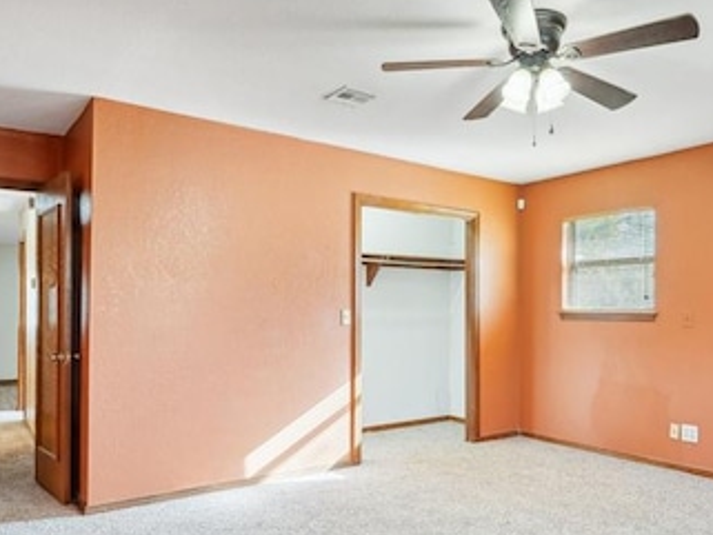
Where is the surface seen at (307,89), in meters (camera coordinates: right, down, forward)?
(-0.25, -0.96, 3.82)

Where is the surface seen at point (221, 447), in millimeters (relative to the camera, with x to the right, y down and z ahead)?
(-878, 1195, 4338)

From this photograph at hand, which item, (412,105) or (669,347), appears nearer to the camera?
(412,105)

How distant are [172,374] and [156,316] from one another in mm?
372

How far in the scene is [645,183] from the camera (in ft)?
16.6

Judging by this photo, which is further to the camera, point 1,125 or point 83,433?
point 1,125

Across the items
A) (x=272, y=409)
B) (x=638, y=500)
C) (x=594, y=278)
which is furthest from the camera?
(x=594, y=278)

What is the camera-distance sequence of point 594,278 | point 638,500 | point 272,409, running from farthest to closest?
point 594,278, point 272,409, point 638,500

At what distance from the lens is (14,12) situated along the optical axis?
120 inches

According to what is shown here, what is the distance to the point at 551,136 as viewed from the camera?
4535 mm

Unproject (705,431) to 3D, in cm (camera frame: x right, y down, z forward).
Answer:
(252, 118, 443)

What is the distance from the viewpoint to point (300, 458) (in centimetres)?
468

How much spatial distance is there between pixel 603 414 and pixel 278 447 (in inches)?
105

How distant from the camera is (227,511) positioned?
12.6 ft

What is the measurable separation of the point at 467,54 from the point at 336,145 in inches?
72.2

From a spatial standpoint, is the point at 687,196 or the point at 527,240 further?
the point at 527,240

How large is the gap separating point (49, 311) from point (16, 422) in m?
3.42

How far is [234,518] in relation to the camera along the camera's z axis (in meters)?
3.70

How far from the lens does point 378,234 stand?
641 cm

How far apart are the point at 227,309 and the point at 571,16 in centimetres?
273

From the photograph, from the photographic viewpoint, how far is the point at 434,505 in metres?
3.88

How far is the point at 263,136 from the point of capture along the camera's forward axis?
4671 millimetres

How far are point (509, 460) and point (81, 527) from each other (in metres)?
3.05
